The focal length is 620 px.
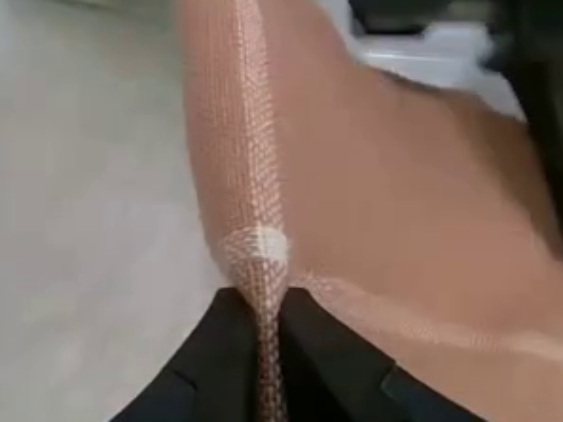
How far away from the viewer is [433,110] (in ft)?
0.733

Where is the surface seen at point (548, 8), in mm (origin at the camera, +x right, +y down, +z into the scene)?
(73, -56, 179)

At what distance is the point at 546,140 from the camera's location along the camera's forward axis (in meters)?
0.200

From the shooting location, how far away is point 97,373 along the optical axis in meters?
0.214

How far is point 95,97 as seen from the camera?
0.283 metres

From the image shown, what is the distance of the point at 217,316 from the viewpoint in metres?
0.091

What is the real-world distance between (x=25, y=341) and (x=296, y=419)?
0.170 m

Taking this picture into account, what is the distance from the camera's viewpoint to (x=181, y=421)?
61mm

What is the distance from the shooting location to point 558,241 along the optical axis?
0.703 feet

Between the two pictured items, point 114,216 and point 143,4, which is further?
point 143,4

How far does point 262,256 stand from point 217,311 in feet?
0.053

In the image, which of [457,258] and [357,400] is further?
[457,258]

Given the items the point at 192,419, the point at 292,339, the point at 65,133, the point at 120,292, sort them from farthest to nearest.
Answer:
the point at 65,133 → the point at 120,292 → the point at 292,339 → the point at 192,419

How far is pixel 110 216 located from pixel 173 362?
0.183 meters

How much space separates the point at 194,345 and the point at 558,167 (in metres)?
0.157

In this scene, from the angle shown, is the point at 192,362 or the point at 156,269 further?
the point at 156,269

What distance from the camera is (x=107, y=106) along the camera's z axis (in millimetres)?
280

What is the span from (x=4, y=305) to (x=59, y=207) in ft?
0.154

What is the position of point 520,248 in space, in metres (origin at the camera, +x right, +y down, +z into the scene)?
(0.076, 0.012, 0.210)

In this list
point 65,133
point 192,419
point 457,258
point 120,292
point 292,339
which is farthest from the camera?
point 65,133

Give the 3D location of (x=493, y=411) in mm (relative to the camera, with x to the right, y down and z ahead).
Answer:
(60, 58, 184)

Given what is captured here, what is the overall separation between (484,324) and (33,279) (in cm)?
16.4

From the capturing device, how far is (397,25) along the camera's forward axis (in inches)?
7.23
